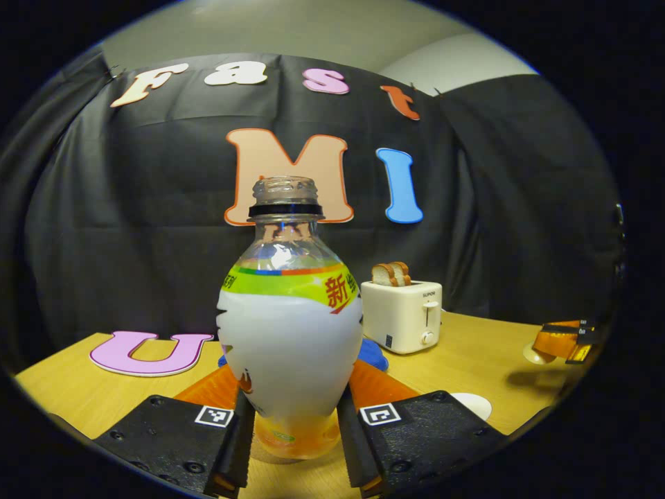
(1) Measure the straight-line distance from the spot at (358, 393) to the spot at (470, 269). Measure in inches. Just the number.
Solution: 38
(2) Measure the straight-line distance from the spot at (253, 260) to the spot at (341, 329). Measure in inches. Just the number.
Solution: 2
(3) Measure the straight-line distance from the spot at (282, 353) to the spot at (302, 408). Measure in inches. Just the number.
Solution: 2
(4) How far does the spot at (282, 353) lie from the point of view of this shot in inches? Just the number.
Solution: 3
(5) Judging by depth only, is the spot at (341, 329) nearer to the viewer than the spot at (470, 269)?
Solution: yes
